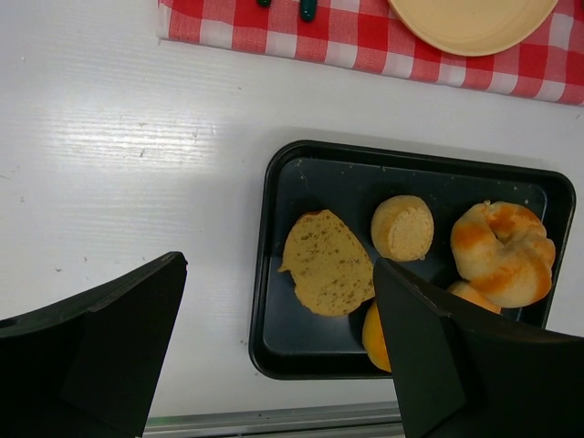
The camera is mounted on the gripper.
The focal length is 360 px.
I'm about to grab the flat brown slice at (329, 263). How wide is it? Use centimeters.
roughly 7.6cm

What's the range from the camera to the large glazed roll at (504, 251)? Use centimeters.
35.0cm.

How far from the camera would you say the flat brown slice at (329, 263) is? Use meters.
Estimated at 0.347m.

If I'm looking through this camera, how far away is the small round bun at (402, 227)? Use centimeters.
About 34.0cm from the camera.

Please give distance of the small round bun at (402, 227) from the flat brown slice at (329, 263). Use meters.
About 0.077m, straight-line.

